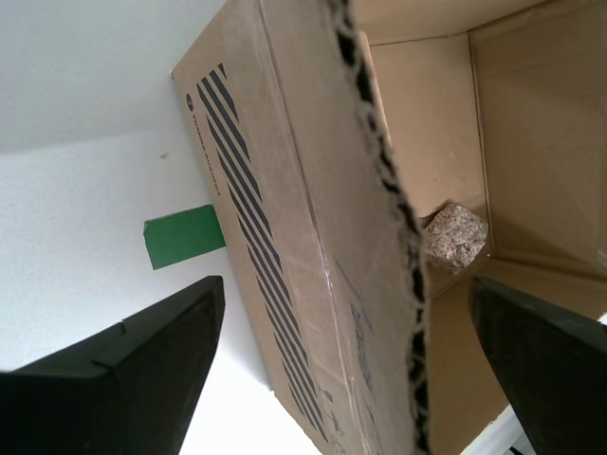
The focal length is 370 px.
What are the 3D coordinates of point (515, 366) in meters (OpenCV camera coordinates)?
(0.047, 0.031, 0.085)

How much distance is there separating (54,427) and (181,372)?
3.4cm

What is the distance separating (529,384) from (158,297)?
0.176m

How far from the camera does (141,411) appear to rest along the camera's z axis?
64 millimetres

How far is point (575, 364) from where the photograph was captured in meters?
0.069

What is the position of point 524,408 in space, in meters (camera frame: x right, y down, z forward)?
(0.048, 0.039, 0.083)

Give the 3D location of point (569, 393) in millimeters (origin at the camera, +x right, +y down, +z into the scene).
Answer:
(49, 31, 70)

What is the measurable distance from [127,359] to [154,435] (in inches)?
0.76

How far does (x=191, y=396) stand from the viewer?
8.5 centimetres

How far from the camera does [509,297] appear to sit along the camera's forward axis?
0.088m

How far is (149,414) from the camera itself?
0.067 m

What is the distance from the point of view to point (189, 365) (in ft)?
0.271

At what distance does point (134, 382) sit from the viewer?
0.062 metres

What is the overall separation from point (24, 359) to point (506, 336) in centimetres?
20.2

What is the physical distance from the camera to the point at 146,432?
6.6 centimetres

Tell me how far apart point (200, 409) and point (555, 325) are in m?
0.208

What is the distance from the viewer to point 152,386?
0.221ft
